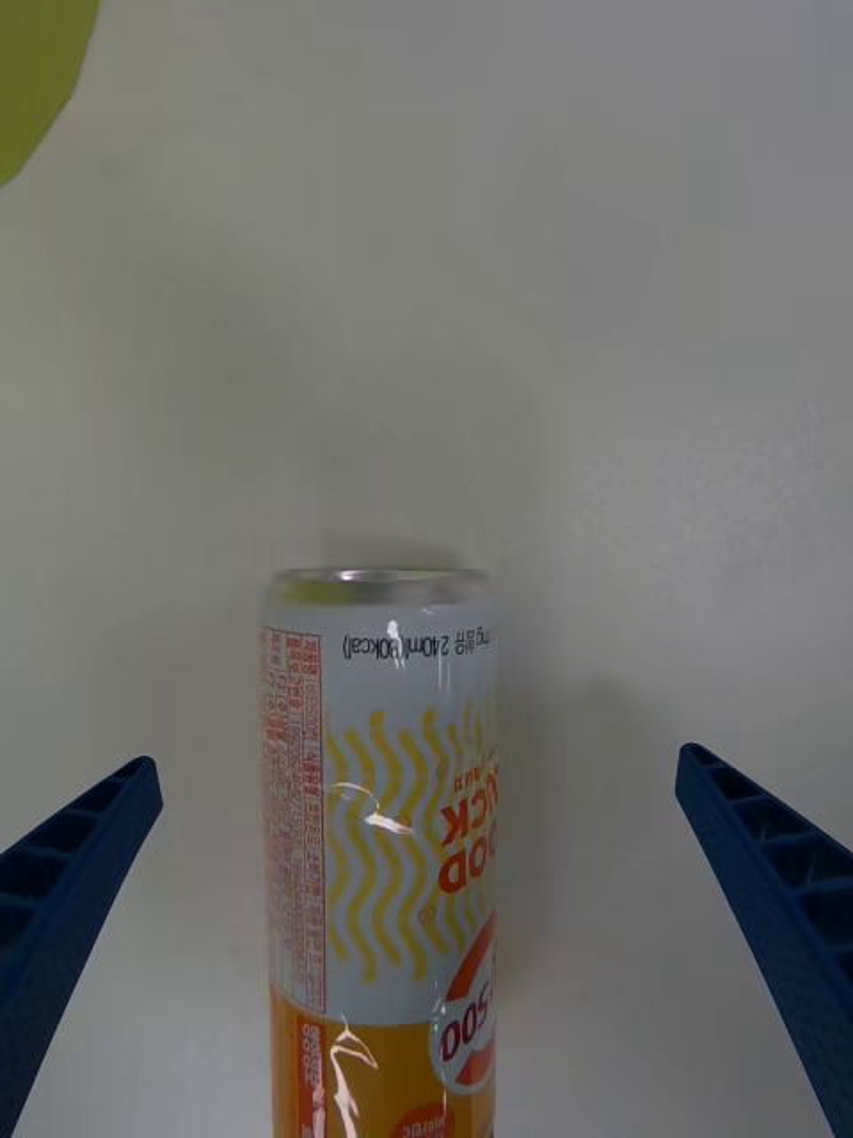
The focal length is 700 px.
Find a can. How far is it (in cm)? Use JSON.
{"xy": [382, 834], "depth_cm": 13.5}
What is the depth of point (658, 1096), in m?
0.179
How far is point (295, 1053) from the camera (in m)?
0.144
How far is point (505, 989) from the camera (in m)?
0.182
